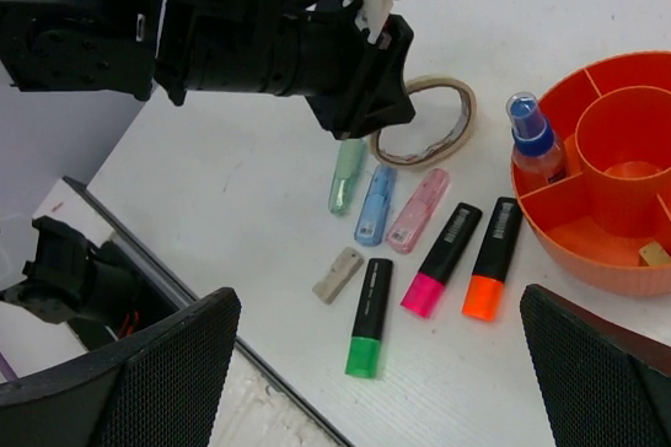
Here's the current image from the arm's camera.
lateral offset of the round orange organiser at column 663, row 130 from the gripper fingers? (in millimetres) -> Looks like 173 millimetres to the right.
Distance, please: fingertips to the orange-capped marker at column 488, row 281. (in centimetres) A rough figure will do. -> Close to 25 centimetres.
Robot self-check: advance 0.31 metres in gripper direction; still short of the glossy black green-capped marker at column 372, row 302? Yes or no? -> no
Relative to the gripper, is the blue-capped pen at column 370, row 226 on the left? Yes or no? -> yes
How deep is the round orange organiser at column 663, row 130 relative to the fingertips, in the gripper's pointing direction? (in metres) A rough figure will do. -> Roughly 0.15 metres.
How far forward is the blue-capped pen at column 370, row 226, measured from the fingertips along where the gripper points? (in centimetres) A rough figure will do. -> I'd say 21 centimetres.
